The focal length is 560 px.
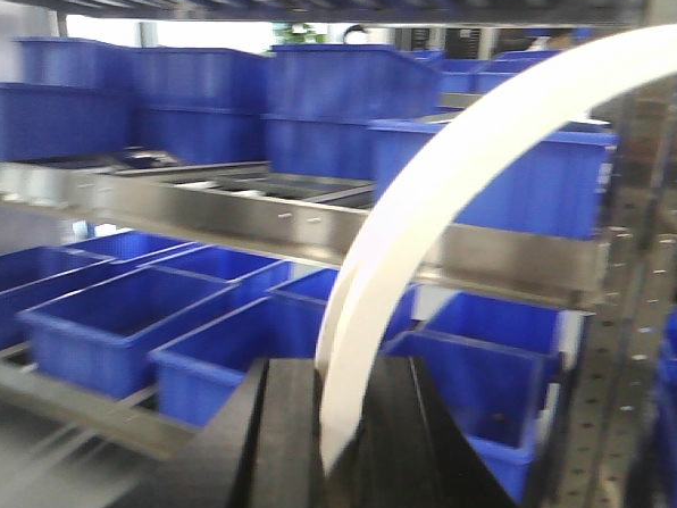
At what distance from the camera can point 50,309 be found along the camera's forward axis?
163.2 cm

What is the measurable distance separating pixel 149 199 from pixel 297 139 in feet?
1.198

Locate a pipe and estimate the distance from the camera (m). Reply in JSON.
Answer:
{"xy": [432, 192], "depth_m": 0.083}

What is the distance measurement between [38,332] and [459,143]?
5.378 feet

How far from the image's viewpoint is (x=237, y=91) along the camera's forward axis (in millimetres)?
1997

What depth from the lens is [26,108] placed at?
1547 mm

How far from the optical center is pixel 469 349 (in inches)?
49.79

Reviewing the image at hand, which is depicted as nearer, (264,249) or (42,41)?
(264,249)

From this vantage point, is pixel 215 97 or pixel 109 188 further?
pixel 215 97

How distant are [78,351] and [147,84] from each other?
112.8cm

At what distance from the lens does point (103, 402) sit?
1.349 meters

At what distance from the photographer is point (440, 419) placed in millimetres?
91

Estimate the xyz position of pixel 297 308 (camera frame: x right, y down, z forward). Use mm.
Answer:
(-125, 166, 1707)

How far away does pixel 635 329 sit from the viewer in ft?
2.753

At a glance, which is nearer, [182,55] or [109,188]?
[109,188]

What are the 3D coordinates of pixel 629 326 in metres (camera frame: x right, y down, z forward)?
(0.425, 0.106, 0.839)

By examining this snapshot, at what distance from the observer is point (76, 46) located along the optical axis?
7.012 ft
